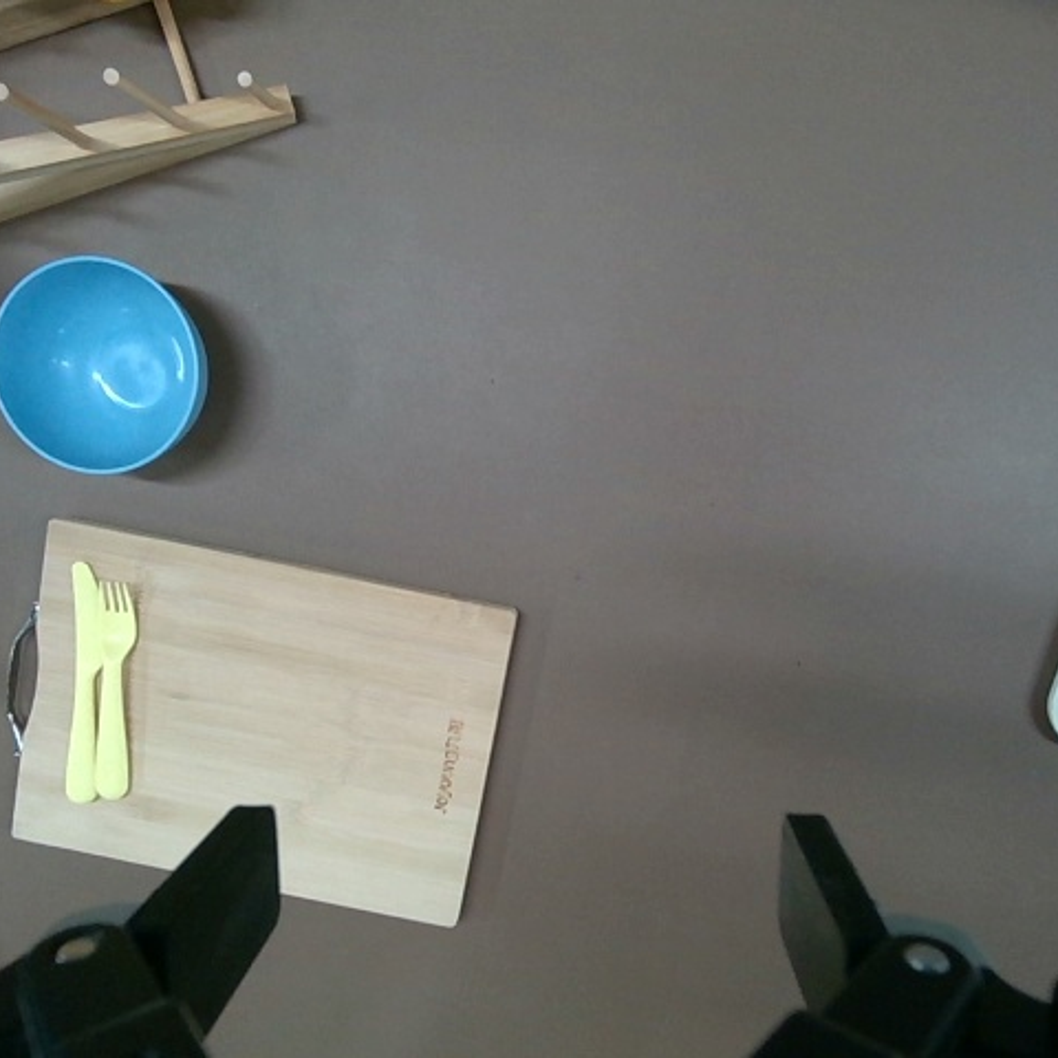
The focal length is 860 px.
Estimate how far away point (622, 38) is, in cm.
55.7
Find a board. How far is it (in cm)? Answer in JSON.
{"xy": [292, 728], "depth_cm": 60.0}
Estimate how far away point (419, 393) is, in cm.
58.5
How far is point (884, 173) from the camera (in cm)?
56.5
